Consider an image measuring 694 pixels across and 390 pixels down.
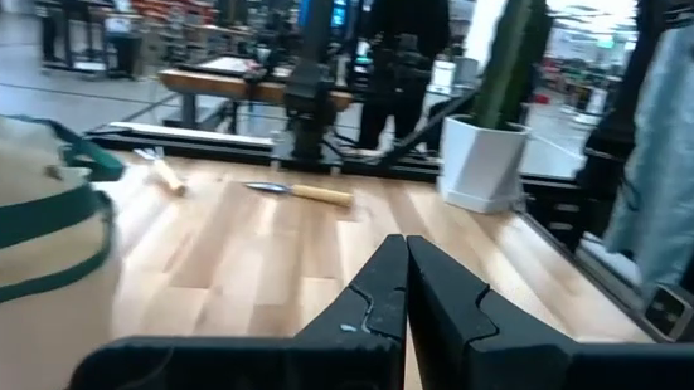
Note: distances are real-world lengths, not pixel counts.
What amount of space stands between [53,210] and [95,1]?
5113 mm

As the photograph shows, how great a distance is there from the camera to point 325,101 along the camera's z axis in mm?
710

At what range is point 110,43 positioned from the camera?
14.304 ft

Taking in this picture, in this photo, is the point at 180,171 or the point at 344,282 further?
the point at 180,171

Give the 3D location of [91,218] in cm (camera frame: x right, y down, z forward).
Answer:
(-15.3, 1.4, 25.0)

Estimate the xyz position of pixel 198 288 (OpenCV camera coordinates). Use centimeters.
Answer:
(-14.2, 9.0, 39.7)

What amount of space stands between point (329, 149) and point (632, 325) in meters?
0.56

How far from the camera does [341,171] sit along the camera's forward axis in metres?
0.78

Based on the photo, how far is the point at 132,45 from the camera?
4364mm

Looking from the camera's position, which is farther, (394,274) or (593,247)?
(593,247)

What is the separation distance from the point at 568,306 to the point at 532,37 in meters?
0.39

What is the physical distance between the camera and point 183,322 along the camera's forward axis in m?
0.35

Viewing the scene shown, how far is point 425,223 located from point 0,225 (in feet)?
1.61

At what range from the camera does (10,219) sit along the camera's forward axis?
0.703ft

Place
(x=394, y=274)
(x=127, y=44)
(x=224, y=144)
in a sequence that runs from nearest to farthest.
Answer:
(x=394, y=274), (x=224, y=144), (x=127, y=44)

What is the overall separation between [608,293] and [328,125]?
511 millimetres

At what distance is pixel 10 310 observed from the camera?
0.743ft

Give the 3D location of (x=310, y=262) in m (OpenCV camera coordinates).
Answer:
(-0.041, 0.076, 0.467)

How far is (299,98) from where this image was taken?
0.70 meters

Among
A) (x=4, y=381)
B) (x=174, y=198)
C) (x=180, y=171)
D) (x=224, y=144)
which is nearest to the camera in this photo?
(x=4, y=381)

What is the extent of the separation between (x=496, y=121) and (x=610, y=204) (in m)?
0.41

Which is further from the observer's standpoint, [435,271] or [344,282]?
[344,282]

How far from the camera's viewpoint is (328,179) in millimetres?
737
